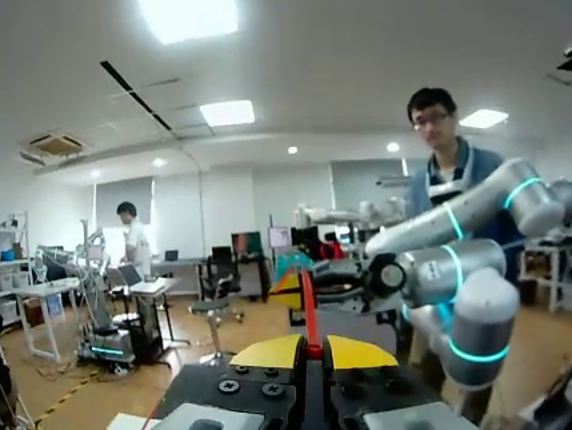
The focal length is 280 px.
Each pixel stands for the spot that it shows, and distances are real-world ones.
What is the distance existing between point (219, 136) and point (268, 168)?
58.01 inches

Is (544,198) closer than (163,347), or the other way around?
(544,198)

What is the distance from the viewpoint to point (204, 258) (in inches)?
198.24

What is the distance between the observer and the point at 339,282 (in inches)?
15.44

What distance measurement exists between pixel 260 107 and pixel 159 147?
5.659 ft

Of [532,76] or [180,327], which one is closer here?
[532,76]

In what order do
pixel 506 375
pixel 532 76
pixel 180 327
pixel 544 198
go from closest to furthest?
pixel 544 198
pixel 506 375
pixel 532 76
pixel 180 327

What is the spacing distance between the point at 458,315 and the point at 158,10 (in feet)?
6.664

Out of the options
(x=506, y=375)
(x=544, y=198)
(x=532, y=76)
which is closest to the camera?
(x=544, y=198)

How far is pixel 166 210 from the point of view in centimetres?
523.2

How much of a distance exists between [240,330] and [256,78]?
9.275 ft

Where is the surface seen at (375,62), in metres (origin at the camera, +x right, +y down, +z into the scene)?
(0.786, -1.414, 2.232)

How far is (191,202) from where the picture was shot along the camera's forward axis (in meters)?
5.211

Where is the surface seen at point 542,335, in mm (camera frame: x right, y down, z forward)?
(2324, 1148, 1616)

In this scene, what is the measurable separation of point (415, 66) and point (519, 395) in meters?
2.897

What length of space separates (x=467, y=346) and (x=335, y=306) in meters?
0.202

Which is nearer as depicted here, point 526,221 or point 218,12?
point 526,221

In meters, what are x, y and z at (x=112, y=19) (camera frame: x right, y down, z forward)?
(-1.221, -1.293, 1.289)

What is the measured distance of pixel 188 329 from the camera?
131.19 inches

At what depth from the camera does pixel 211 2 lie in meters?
1.347

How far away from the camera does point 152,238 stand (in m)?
5.186

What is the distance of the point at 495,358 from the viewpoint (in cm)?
27.8

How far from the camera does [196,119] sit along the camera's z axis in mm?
3281
